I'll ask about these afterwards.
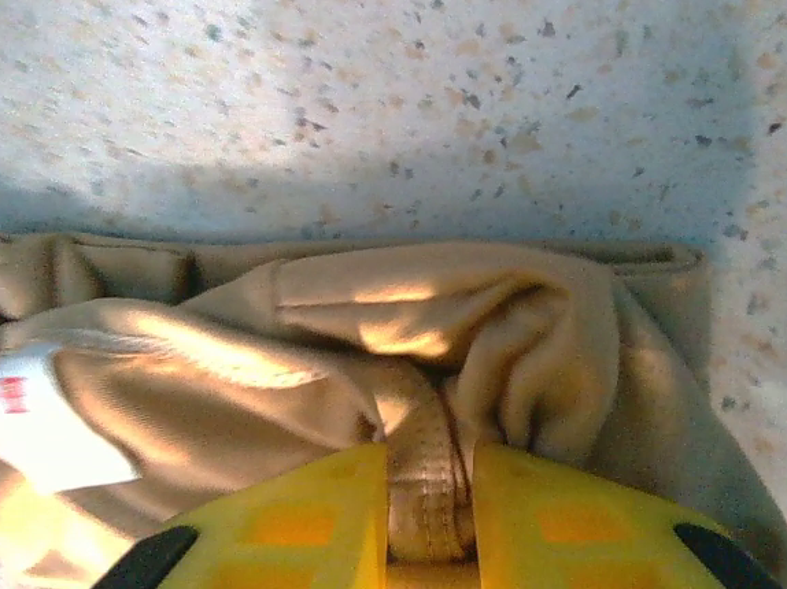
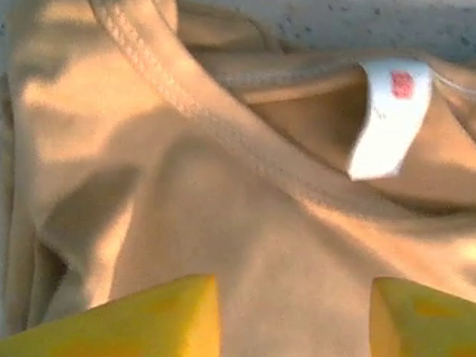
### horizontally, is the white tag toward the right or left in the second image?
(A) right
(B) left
A

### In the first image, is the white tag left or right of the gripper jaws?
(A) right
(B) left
B

